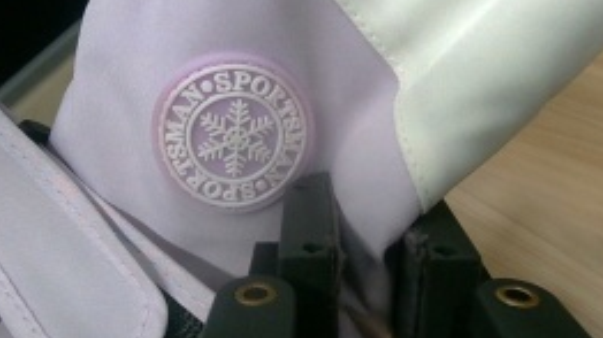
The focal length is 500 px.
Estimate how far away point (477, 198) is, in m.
0.270
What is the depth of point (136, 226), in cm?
9.8
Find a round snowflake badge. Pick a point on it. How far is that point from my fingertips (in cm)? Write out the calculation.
Where the fingertips would meet: at (347, 224), depth ≈ 11.2 cm
Round snowflake badge: at (233, 134), depth ≈ 9.4 cm
Forward = object depth − fingertip depth = 9.4 − 11.2 = -1.8 cm
Right of the fingertips ≈ -2.3 cm
Down from the fingertips ≈ -1.8 cm
Straight-line distance = √(forward² + right² + down²) = √((-1.8)² + (-2.3)² + (-1.8)²) = 3.4 cm
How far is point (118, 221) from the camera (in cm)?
9.4
